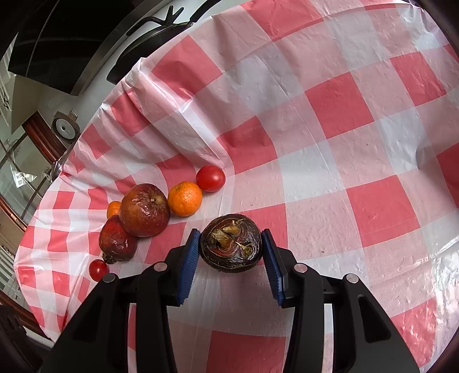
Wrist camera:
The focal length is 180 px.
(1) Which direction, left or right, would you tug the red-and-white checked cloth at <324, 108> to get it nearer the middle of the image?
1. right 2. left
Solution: 2
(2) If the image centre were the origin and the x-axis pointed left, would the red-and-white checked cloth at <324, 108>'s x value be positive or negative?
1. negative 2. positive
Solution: 1
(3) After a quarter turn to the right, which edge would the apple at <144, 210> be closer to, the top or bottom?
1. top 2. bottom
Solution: 1
